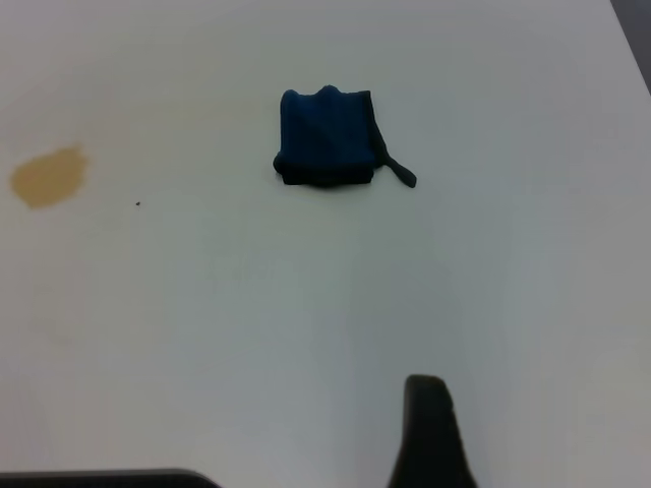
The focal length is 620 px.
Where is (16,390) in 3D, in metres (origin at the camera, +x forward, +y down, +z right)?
(0.487, 0.111, -0.236)

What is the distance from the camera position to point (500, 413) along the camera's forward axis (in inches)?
18.51

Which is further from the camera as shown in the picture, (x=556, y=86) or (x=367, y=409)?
(x=556, y=86)

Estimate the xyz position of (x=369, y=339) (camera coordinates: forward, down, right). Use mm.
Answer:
(503, 73, 41)

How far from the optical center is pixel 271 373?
49.0 cm

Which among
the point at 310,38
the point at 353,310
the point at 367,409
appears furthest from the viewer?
the point at 310,38

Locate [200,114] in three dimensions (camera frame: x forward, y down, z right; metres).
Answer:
(0.637, -0.139, -0.122)

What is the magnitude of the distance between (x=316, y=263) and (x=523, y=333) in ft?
0.592

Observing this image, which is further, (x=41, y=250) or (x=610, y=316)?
(x=41, y=250)

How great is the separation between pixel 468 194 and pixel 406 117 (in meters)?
0.110

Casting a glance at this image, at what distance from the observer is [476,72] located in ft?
2.169

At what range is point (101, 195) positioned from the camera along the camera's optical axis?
1.919 feet

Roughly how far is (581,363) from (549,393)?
0.125 ft

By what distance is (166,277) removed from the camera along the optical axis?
21.19 inches

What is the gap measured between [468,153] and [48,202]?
1.317 feet

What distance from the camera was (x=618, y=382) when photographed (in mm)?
481

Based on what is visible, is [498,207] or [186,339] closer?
[186,339]

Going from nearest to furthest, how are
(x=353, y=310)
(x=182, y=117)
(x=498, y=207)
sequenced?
(x=353, y=310)
(x=498, y=207)
(x=182, y=117)

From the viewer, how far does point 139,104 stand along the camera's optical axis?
646 mm

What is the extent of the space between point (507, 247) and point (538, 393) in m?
0.132

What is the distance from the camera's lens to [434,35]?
69.3cm

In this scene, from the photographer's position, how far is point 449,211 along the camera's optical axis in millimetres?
568

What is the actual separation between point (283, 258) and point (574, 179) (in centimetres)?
28.3
